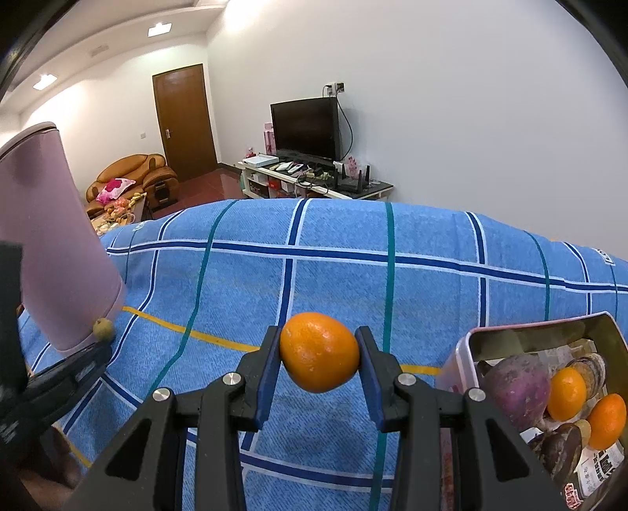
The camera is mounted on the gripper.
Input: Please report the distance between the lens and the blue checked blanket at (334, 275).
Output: About 18.1 cm.
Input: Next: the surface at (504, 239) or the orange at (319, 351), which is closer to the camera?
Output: The orange at (319, 351).
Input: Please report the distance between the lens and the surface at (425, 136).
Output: About 103.3 cm.
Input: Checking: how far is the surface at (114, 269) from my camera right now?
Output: About 21.5 cm.
